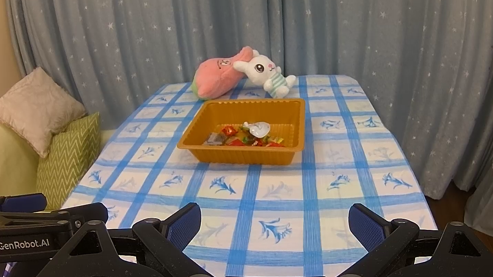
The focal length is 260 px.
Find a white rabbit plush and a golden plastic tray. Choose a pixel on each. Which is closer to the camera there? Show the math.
White rabbit plush: at (261, 70), depth: about 75.6 cm
Golden plastic tray: at (284, 114), depth: about 66.4 cm
Compare the depths: 66.4 < 75.6
Closer: golden plastic tray
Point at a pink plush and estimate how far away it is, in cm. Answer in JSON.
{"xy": [217, 76], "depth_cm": 78.5}
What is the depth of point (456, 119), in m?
1.04
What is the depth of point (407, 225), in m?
0.08
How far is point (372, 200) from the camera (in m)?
0.45
